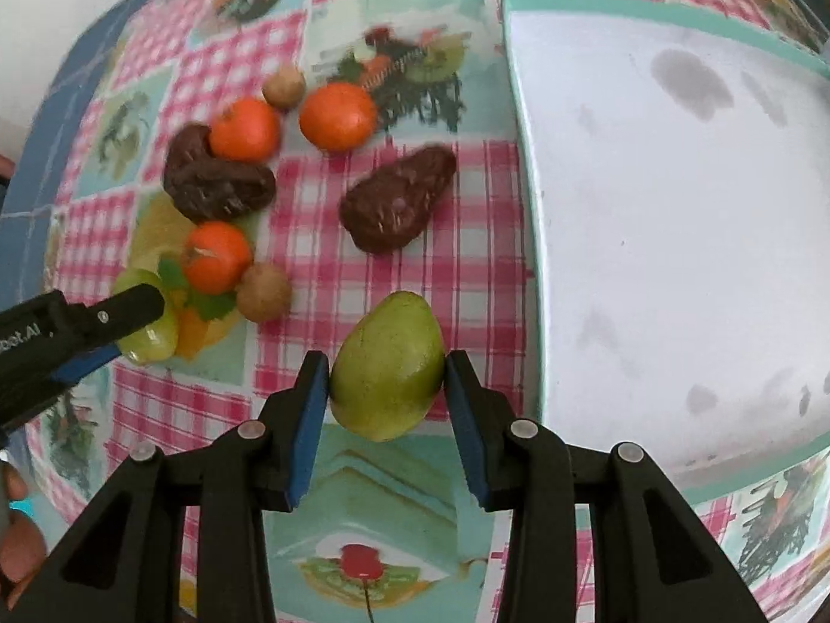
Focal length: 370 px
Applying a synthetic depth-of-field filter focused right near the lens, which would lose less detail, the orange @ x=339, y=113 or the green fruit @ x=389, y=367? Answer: the green fruit
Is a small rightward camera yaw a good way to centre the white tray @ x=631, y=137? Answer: yes
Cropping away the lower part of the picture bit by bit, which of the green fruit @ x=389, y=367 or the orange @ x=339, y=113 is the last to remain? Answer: the orange
